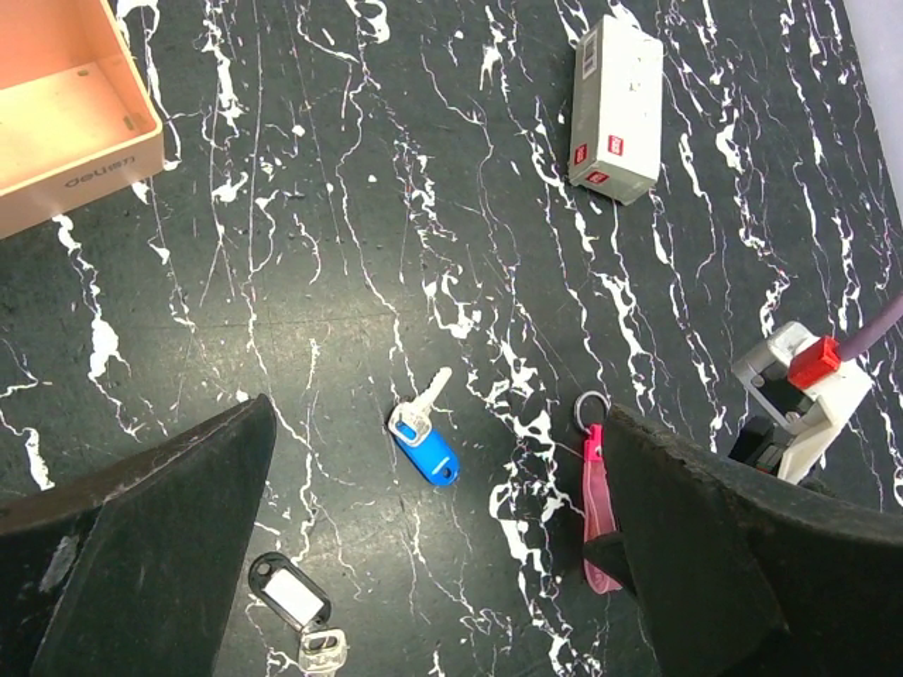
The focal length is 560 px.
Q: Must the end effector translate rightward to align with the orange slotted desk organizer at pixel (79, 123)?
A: no
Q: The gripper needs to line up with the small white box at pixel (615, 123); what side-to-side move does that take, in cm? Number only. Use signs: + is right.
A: 11.6
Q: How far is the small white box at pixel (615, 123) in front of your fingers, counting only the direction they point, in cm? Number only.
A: 26.7
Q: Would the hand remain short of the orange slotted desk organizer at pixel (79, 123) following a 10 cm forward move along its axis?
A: yes
